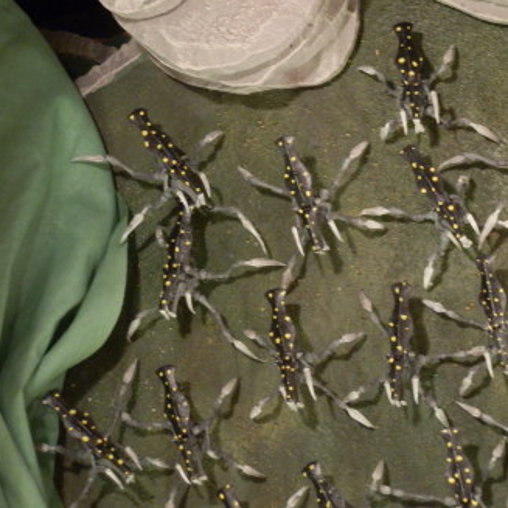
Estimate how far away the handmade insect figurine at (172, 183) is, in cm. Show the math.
Opposite edges: (75, 159), (267, 253)
True size ≈ 11.4 cm
Size in the image = √((267 − 75)² + (253 − 159)²) = 214 px
Focal length ≈ 1470 px
Depth = focal length × true size ÷ size in the image = 1470 × 11.4 ÷ 214 = 78.3 cm
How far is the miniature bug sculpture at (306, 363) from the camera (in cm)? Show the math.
Opposite edges: (268, 291), (267, 413)
True size ≈ 6.2 cm
Size in the image = √((268 − 267)² + (413 − 291)²) = 122 px
Depth = focal length × true size ÷ size in the image = 1470 × 6.2 ÷ 122 = 74.7 cm
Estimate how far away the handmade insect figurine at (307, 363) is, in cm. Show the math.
Opposite edges: (272, 288), (272, 409)
True size ≈ 6.1 cm
Size in the image = 409 − 288 = 121 px
Depth = focal length × true size ÷ size in the image = 1470 × 6.1 ÷ 121 = 74.1 cm
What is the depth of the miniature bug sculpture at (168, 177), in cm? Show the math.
Opposite edges: (75, 159), (267, 253)
True size ≈ 11.4 cm
Size in the image = √((267 − 75)² + (253 − 159)²) = 214 px
Depth = focal length × true size ÷ size in the image = 1470 × 11.4 ÷ 214 = 78.3 cm
